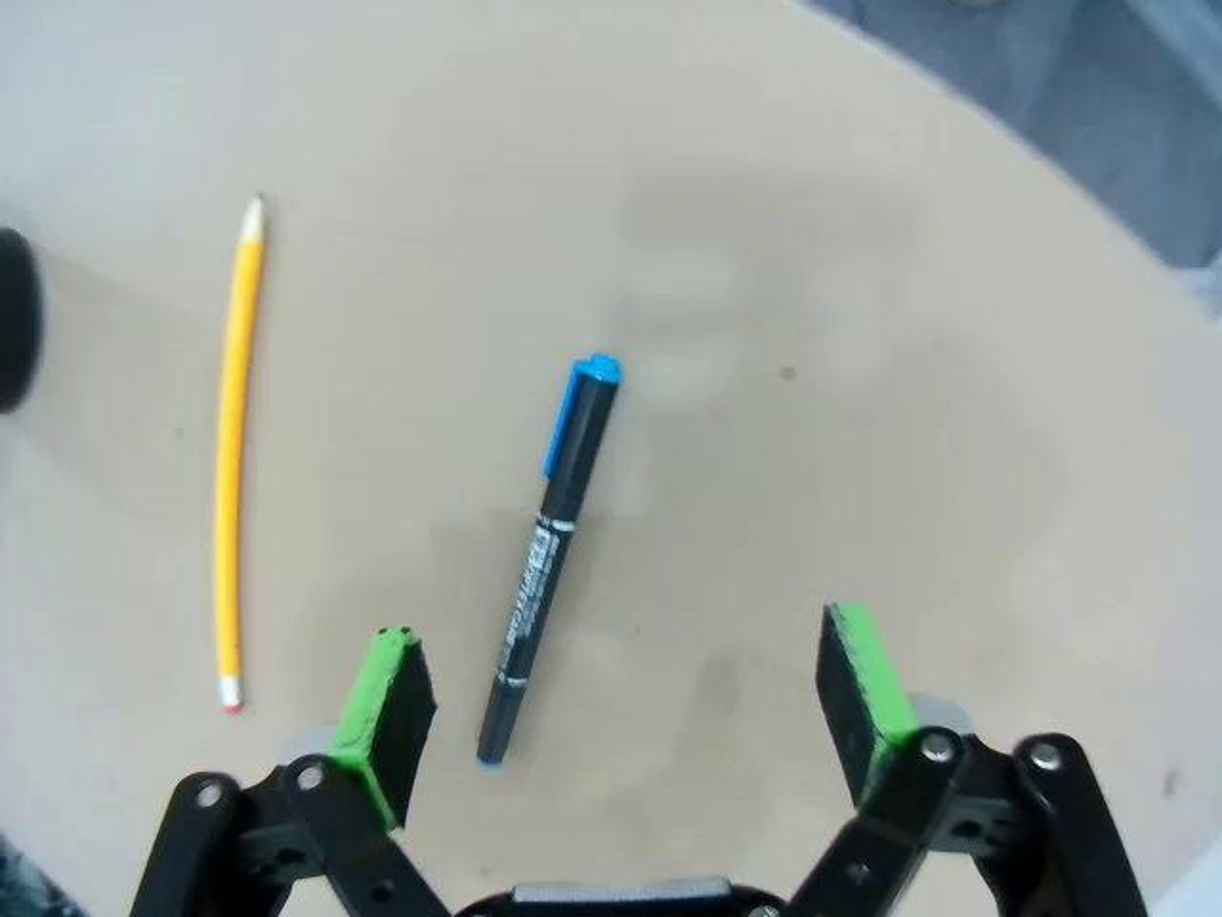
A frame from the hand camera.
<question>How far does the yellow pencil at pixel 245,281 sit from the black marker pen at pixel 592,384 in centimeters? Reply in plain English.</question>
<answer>That's roughly 11.3 centimetres.</answer>
